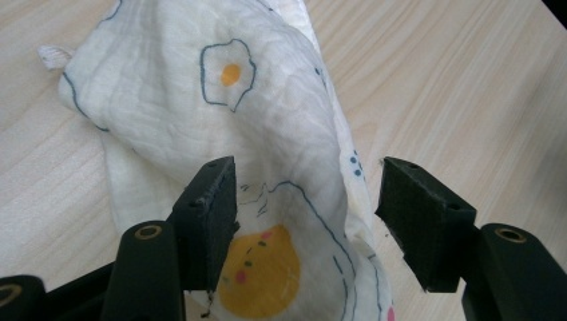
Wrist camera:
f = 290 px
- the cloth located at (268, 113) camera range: 10.1 cm
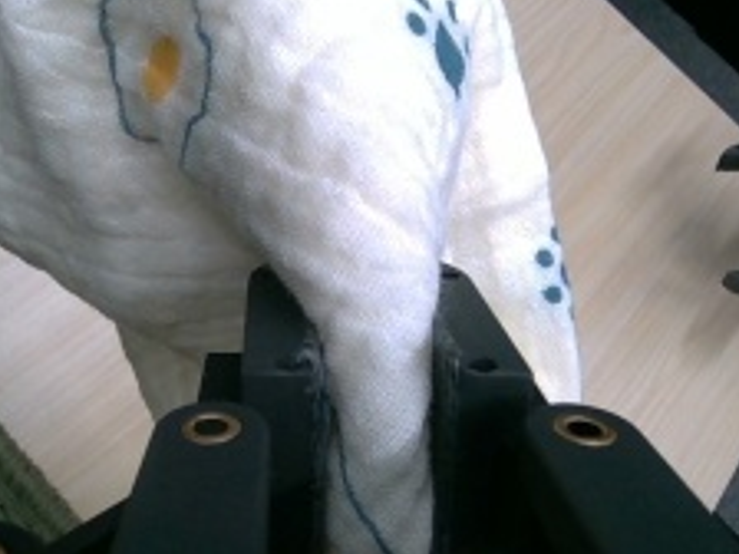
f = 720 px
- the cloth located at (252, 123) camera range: 8.2 cm
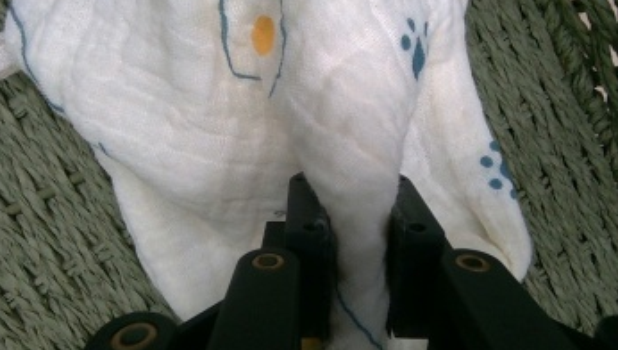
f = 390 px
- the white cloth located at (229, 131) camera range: 9.5 cm
